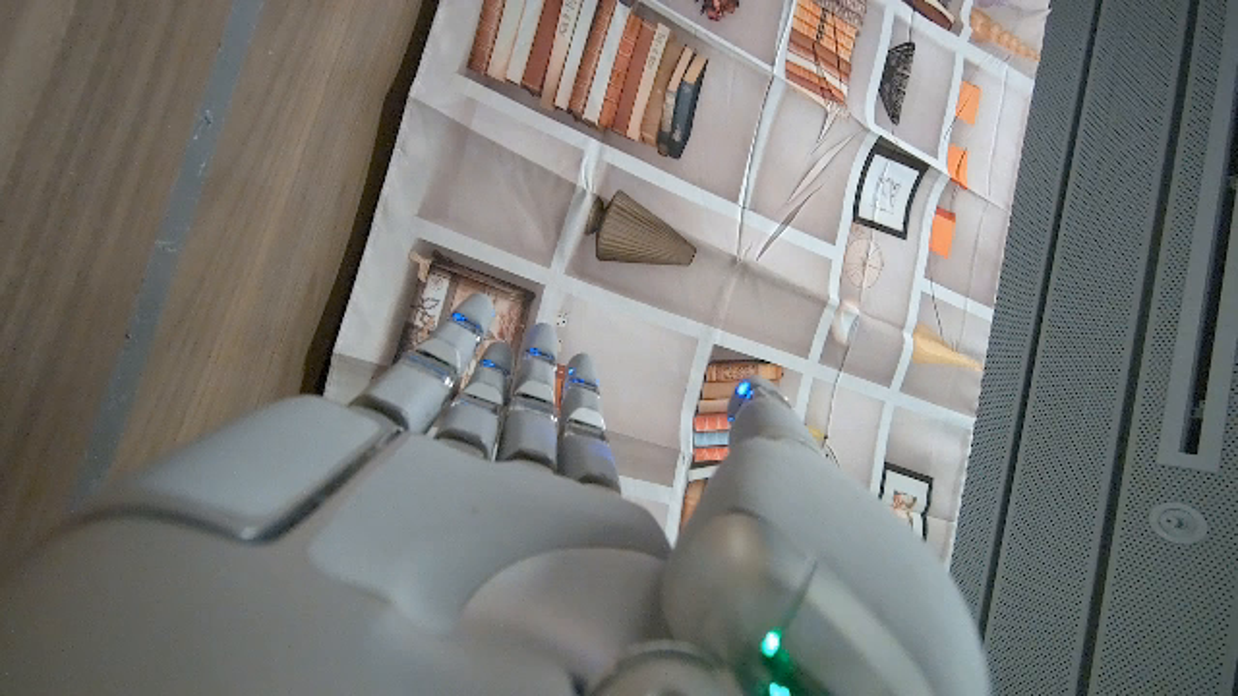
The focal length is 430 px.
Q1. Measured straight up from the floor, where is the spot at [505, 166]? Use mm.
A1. 122 mm

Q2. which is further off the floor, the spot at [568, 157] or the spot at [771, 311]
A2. The spot at [771, 311]

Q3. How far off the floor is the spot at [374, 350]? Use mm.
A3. 54 mm

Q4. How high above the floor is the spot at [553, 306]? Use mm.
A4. 210 mm

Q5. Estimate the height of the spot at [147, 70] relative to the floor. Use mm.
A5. 0 mm

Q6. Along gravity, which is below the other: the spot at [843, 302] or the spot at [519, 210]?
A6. The spot at [519, 210]

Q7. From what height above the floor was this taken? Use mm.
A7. 163 mm

